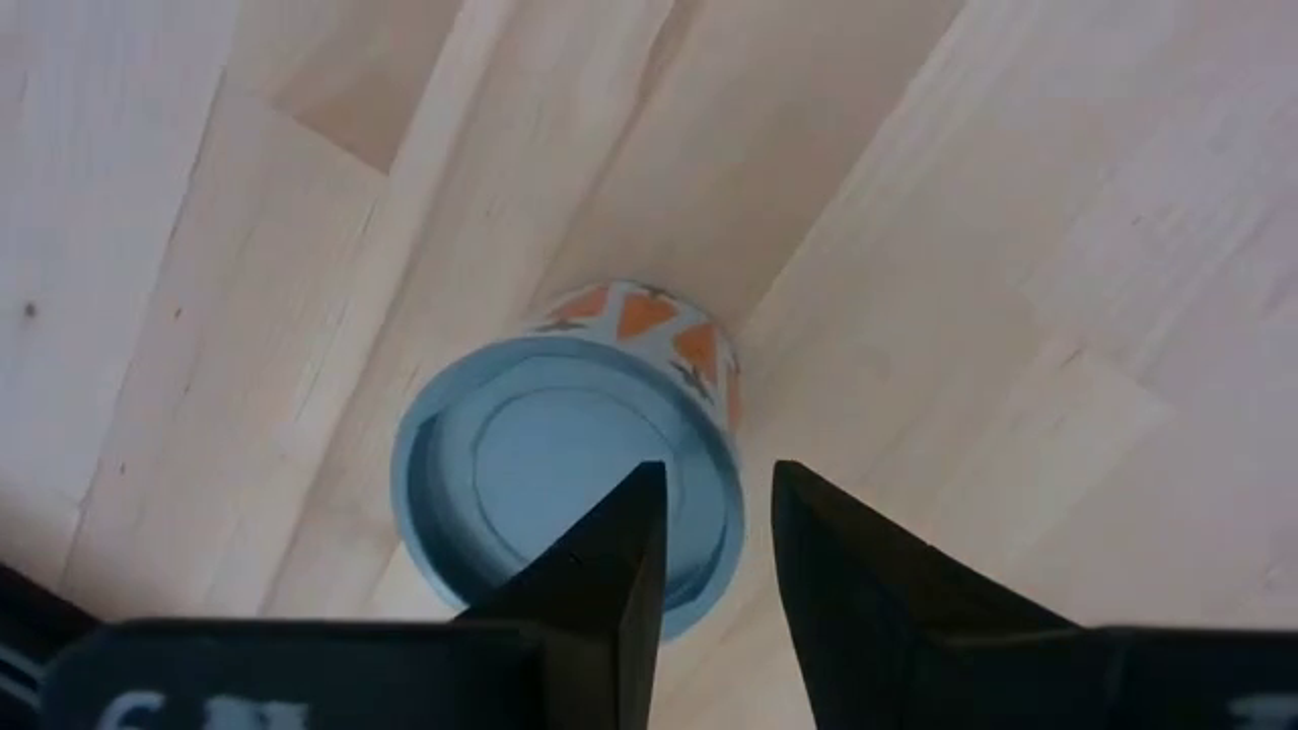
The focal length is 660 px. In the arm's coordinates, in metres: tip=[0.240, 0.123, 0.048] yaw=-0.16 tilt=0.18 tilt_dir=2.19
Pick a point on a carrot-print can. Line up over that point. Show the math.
Carrot-print can: at (568, 497)
Where the gripper would land: (716, 481)
Offset right in the image ≈ -0.027 m
Offset up in the image ≈ -0.006 m
Image right, in the arm's axes = (cos(yaw), sin(yaw)) = (cos(-0.16), sin(-0.16)) = (0.987, -0.159)
Image up, in the arm's axes = (-sin(yaw), cos(yaw)) = (0.159, 0.987)
Move = offset right × image right + offset up × image up = -0.027 × (0.987, -0.159) + (-0.006) × (0.159, 0.987) = (-0.028, -0.002) m
Goal = tip + move = (0.240, 0.123) + (-0.028, -0.002) = (0.212, 0.121) m
Distance to move = √((-0.028)² + (-0.002)²) = 0.028 m
Lined up before the move (within 0.02 m)? 0.028 ≥ 0.02, so no
